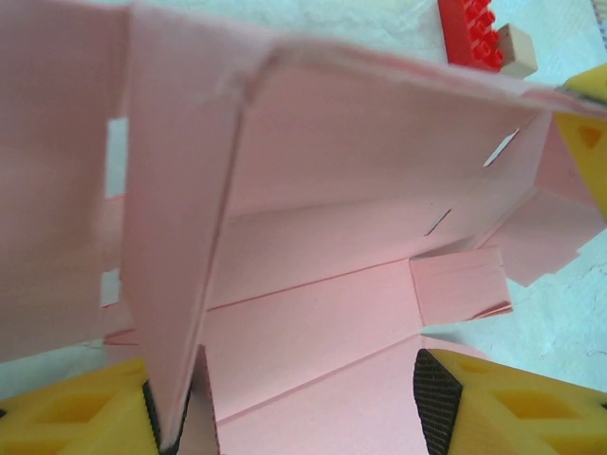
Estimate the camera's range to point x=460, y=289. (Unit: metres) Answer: 0.197 metres
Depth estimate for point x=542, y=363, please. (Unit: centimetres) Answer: 24.9 centimetres
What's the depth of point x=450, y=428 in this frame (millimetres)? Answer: 73 millimetres
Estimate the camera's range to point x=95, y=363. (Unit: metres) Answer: 0.120 metres
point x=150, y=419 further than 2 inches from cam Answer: yes
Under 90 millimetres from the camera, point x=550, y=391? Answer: yes
